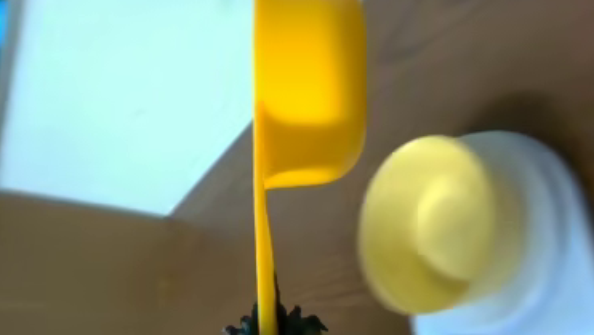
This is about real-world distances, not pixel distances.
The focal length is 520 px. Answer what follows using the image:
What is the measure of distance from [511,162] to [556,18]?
12.2 centimetres

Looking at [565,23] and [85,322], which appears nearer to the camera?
[565,23]

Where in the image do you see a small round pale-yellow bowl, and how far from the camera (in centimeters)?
(433, 223), 39.0 centimeters

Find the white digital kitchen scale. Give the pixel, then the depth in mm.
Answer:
(586, 295), 308 mm

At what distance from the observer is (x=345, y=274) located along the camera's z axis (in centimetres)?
54.1

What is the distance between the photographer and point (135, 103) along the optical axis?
0.77 m

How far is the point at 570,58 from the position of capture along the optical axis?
376 millimetres

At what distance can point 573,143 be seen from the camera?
359 millimetres

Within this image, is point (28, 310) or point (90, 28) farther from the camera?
point (28, 310)

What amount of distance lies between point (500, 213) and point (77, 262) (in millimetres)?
871

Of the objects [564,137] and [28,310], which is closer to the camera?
[564,137]

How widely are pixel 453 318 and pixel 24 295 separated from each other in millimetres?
804

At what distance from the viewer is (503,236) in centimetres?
30.5

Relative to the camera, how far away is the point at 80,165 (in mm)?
912

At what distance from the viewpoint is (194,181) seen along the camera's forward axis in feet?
3.24

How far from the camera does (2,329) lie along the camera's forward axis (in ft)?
2.79

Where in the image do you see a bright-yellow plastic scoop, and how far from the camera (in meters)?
(309, 72), 0.143 meters

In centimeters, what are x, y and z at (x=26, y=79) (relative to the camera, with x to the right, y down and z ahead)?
(-38.1, -12.4, 70.6)

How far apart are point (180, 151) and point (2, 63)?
1.008 ft

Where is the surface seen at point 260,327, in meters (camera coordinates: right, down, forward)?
(-0.007, 0.028, 0.090)
